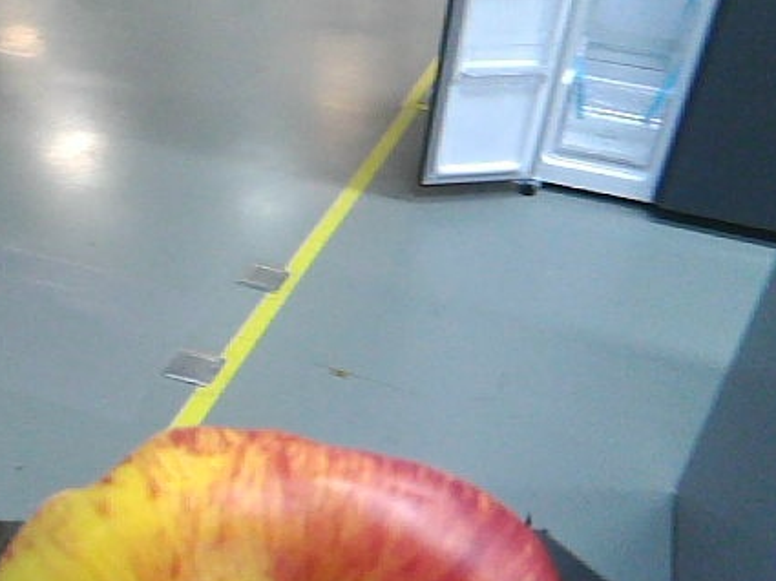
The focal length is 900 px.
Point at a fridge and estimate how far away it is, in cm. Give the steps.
Pixel: (568, 52)
Edge pixels: (441, 60), (691, 79)
Apparent span = sqrt((691 - 441)^2 + (79 - 60)^2) = 251 px
Physical span ≈ 73.6 cm
Depth = focal length * physical span / apparent span = 900 * 73.6 / 251 = 263.9 cm
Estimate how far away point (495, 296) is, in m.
2.348
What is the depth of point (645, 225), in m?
2.731
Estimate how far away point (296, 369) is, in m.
2.043
